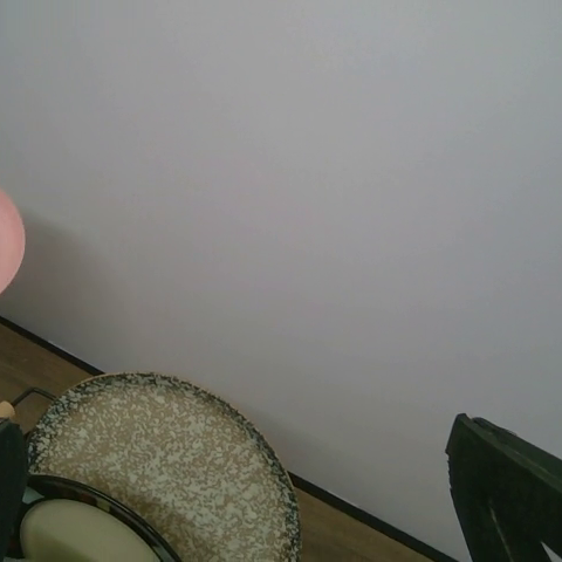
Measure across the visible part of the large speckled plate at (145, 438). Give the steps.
Actual span ≈ 24.4 cm
Opposite edges: (59, 397), (300, 535)
Span in the image = √((300 − 59)² + (535 − 397)²) = 278 px
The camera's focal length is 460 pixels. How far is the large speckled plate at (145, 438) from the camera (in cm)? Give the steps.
Depth = focal length × actual span / span in the image = 460 × 24.4 / 278 = 40.4 cm
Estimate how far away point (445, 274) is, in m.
0.54
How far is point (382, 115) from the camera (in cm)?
49.7
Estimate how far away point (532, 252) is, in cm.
49.5
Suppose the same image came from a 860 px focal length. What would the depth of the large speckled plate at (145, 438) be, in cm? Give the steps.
Depth = focal length × actual span / span in the image = 860 × 24.4 / 278 = 75.5 cm
